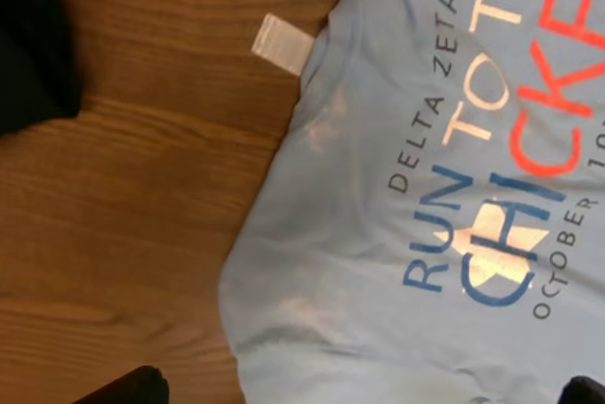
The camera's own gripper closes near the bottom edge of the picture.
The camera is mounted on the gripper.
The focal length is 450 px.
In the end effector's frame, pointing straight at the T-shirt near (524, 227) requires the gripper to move down.
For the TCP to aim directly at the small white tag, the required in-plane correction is 2 inches to the left and 2 inches up.
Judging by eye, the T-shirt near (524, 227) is 13 inches from the camera.
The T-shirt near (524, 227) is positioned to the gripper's right.
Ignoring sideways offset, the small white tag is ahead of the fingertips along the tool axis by 10 inches.
